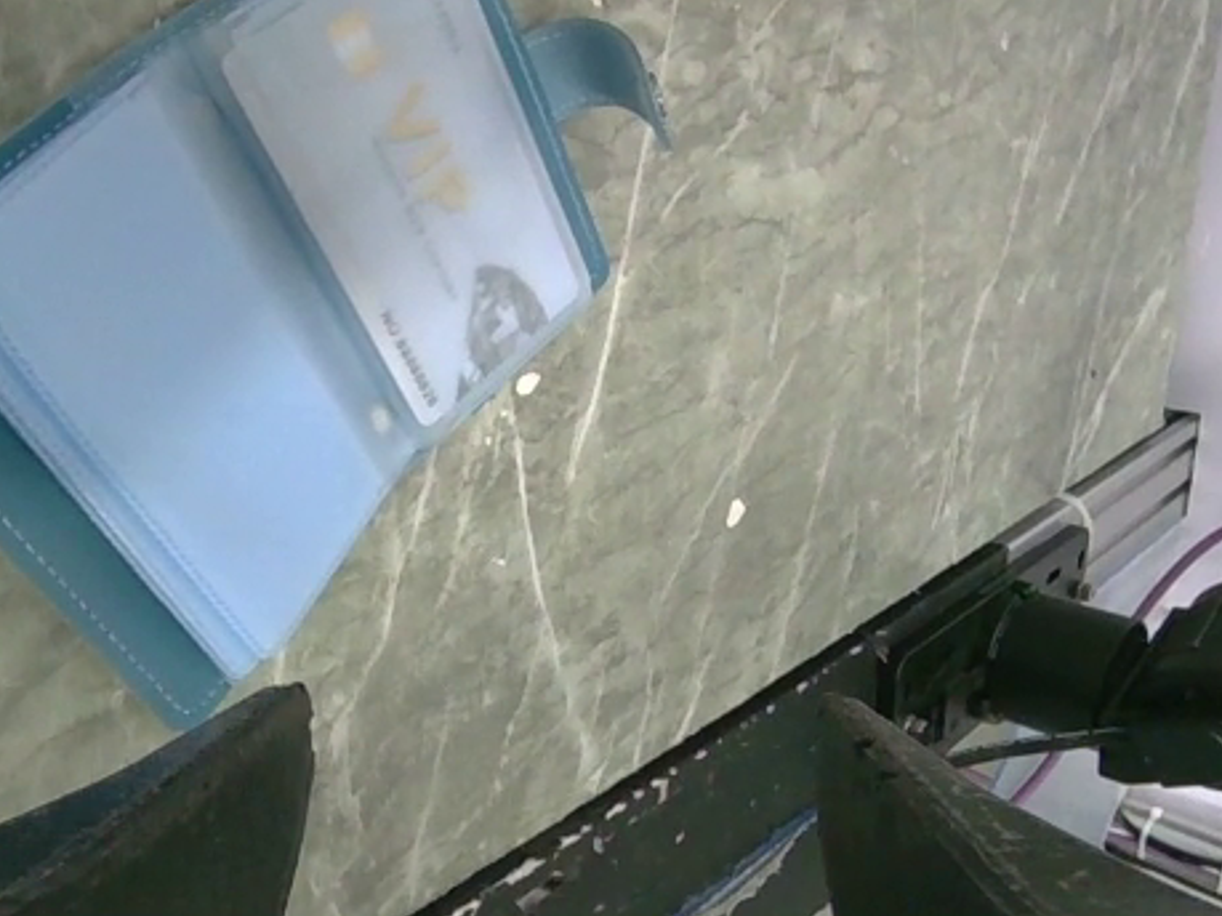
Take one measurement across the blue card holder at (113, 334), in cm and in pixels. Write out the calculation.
Actual size ≈ 9.7 cm
Edges: (98, 70), (445, 431)
Size in the image = sqrt((445 - 98)^2 + (431 - 70)^2) = 501 px
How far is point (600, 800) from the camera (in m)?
0.366
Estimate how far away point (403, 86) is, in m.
0.229
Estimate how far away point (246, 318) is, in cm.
21.6
